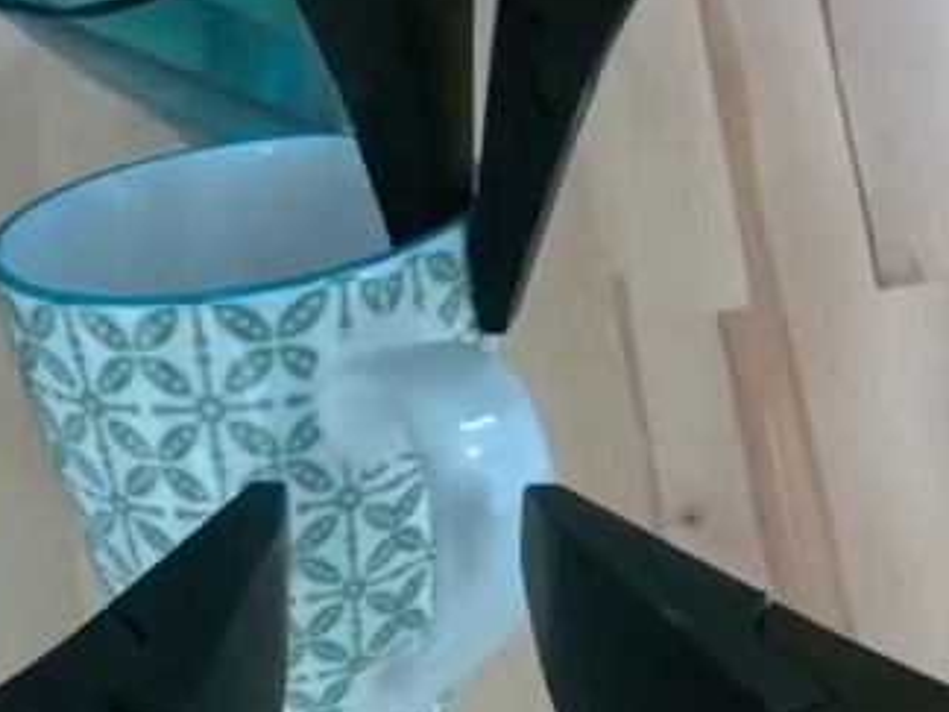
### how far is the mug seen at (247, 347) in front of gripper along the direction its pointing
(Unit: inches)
Roughly 1.3 in

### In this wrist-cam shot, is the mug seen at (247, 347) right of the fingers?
No

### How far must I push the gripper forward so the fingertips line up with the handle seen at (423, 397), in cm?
Roughly 2.2 cm

